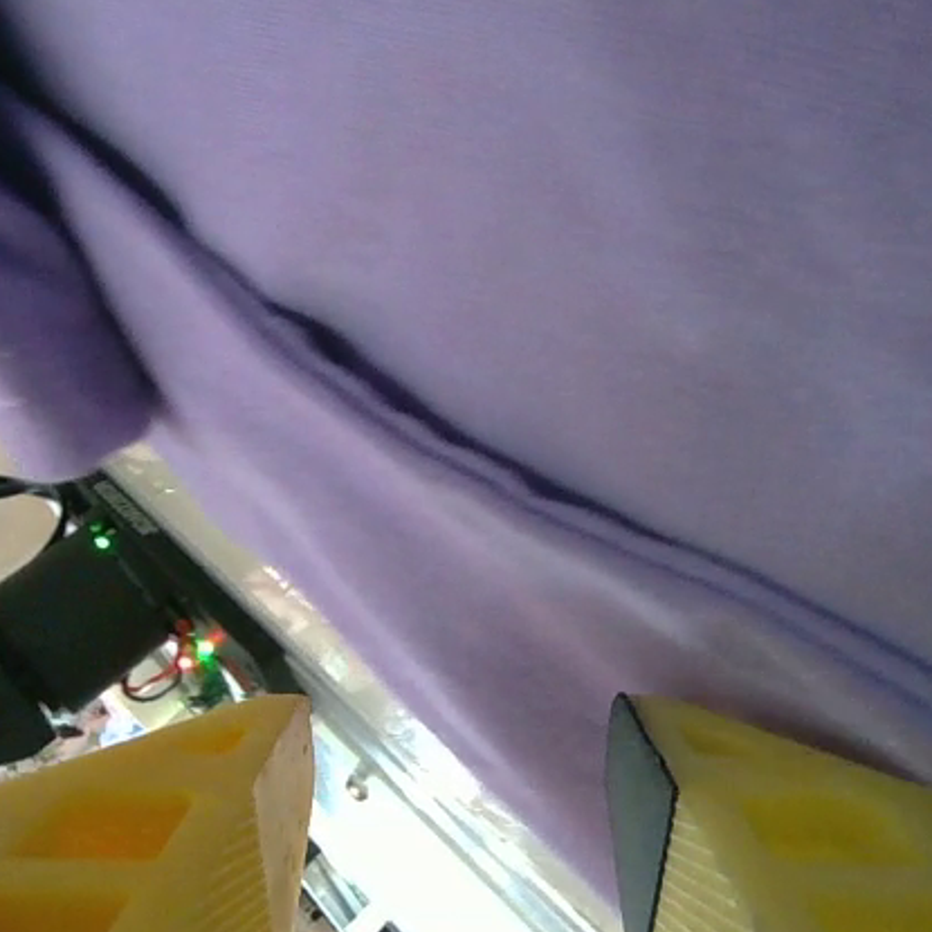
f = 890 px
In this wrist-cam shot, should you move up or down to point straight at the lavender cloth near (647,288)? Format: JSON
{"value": "up"}

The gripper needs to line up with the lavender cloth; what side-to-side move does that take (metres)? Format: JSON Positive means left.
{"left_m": -0.013}

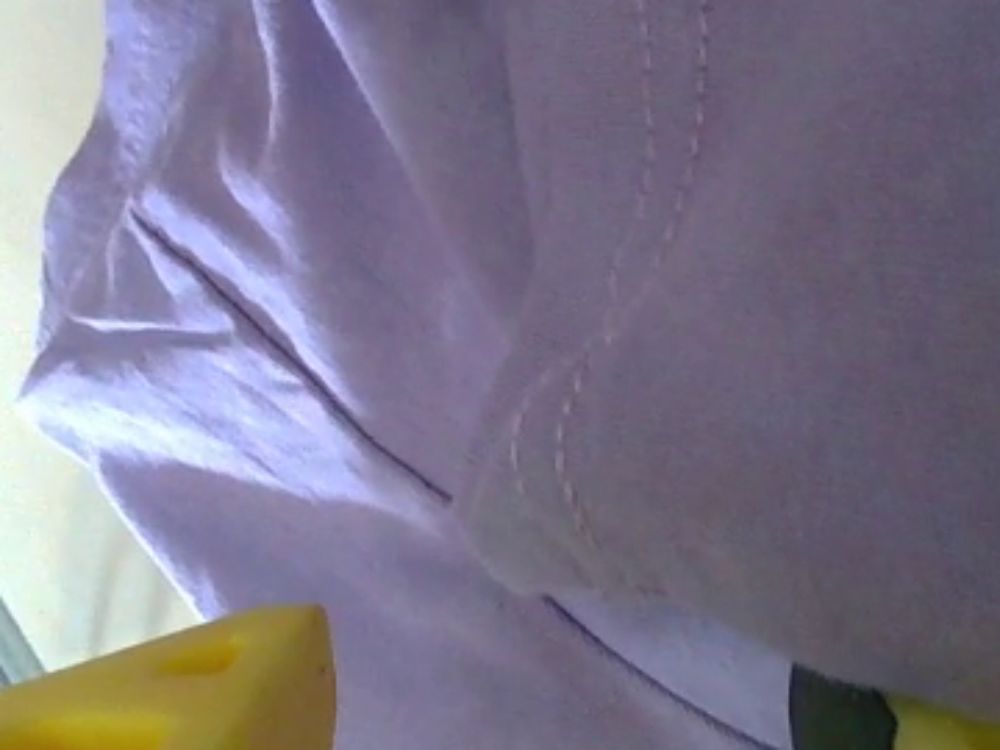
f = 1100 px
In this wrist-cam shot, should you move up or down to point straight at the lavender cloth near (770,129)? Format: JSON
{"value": "up"}

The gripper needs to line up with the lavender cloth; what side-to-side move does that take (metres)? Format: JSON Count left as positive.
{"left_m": -0.015}

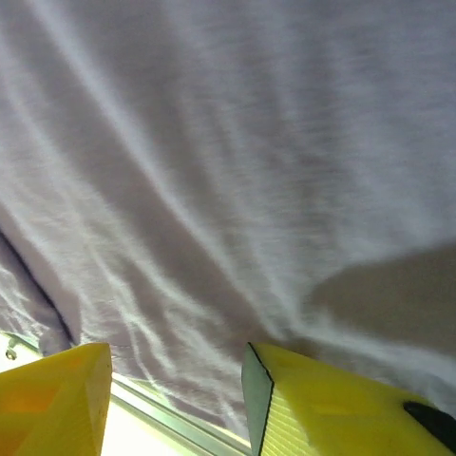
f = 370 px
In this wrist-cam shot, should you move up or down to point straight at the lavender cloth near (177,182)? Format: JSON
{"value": "up"}

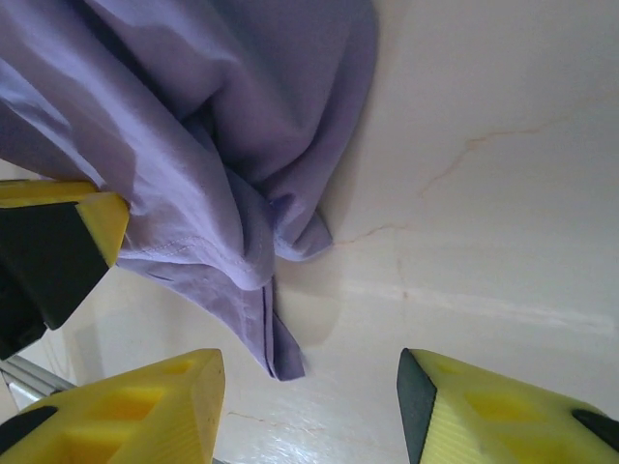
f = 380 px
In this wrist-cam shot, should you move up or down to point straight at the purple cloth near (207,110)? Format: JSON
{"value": "up"}

